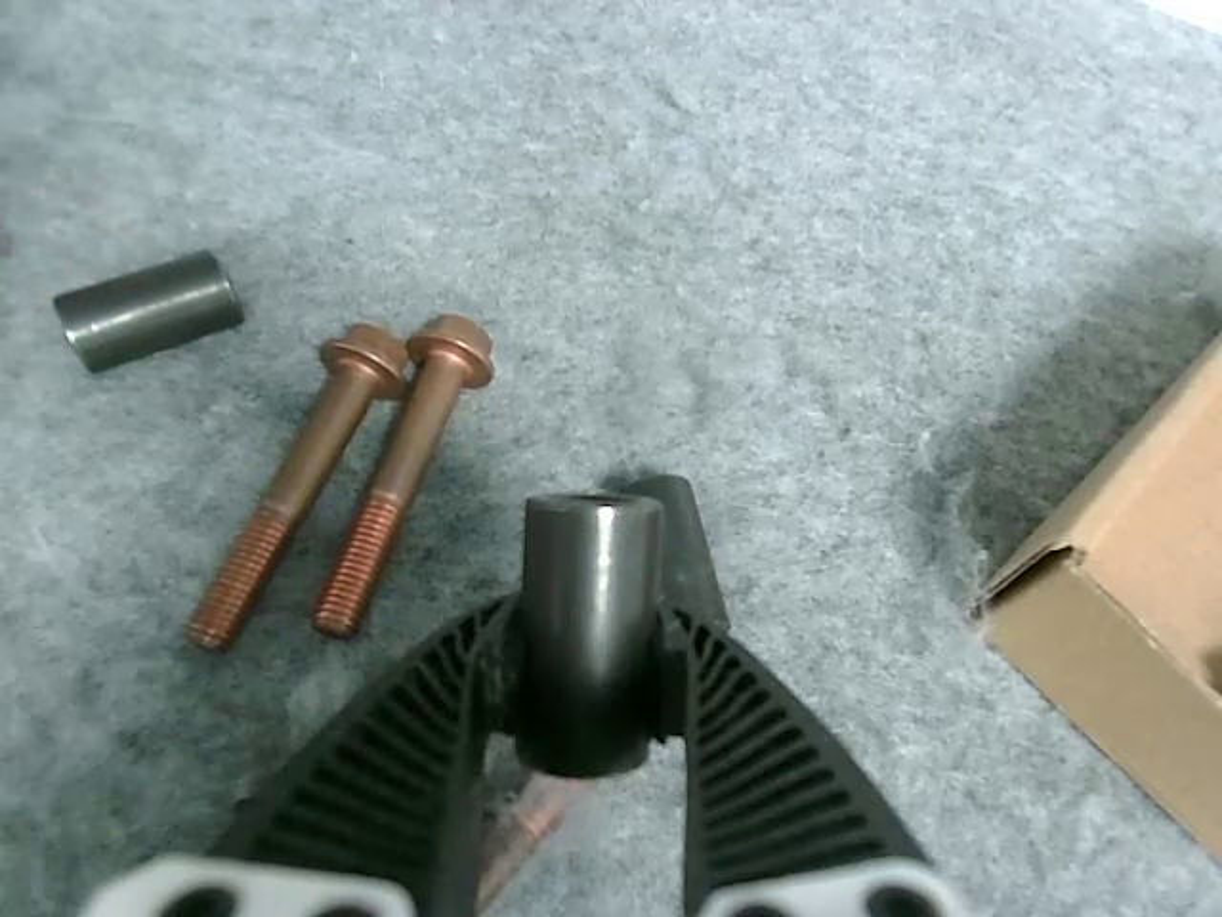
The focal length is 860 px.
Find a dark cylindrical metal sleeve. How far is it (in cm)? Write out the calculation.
Location: (121, 319)
Edge pixels: (137, 272), (161, 348)
Apparent span = sqrt((161 - 137)**2 + (348 - 272)**2) = 80 px
True span ~ 1.6 cm
Distance = focal length * true span / apparent span = 860 * 1.6 / 80 = 17.2 cm
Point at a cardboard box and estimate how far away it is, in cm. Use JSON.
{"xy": [1104, 606], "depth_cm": 15.5}
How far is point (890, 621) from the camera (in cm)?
18.5
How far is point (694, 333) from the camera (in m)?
0.215
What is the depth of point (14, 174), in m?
0.204
